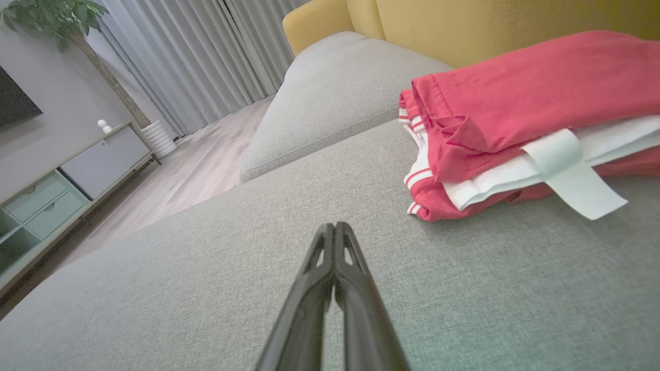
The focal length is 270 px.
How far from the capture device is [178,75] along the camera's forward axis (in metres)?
3.480

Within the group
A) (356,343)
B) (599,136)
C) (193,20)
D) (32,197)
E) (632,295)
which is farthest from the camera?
(193,20)

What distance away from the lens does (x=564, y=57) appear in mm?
193

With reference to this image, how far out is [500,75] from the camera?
0.206 m

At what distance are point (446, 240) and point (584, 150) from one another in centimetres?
9.6

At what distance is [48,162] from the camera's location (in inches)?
83.68

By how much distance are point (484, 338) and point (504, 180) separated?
0.094 metres

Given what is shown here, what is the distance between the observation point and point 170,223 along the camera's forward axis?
0.410 m

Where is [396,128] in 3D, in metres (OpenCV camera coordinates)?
(0.088, -0.075, 0.366)

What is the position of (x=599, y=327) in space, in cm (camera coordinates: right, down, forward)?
(12.1, 6.4, 11.0)

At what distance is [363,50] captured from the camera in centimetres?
104.4

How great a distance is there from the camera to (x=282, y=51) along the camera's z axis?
3.382 meters

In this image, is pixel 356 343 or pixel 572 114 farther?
pixel 572 114

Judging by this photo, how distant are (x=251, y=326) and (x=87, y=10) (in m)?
3.488

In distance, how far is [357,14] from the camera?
190.0 cm

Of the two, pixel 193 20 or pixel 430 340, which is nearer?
pixel 430 340

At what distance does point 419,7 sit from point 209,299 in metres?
0.898
